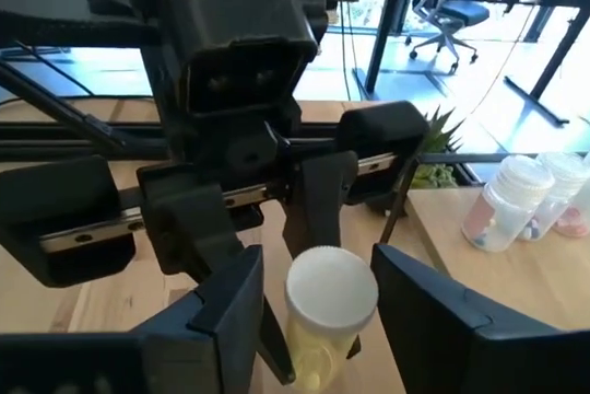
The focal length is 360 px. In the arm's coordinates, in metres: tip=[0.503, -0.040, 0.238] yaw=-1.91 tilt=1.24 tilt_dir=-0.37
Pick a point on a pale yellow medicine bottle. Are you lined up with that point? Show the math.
Pale yellow medicine bottle: pixel (330, 282)
Going straight down, the gripper lands at: (324, 257)
Offset right in the picture ≈ 0.001 m
Offset up in the picture ≈ -0.008 m
Picture right, in the arm's axes = (cos(yaw), sin(yaw)) = (cos(-1.91), sin(-1.91)) = (-0.333, -0.943)
Picture up, in the arm's axes = (-sin(yaw), cos(yaw)) = (0.943, -0.333)
Move = offset right · picture right + offset up · picture up = 0.001 · (-0.333, -0.943) + (-0.008) · (0.943, -0.333) = (-0.008, 0.002) m
Target = tip + move = (0.503, -0.040) + (-0.008, 0.002) = (0.495, -0.038) m
Distance to move = √((-0.008)² + 0.002²) = 0.008 m
Lined up (within 0.02 m)? 0.008 < 0.02, so yes
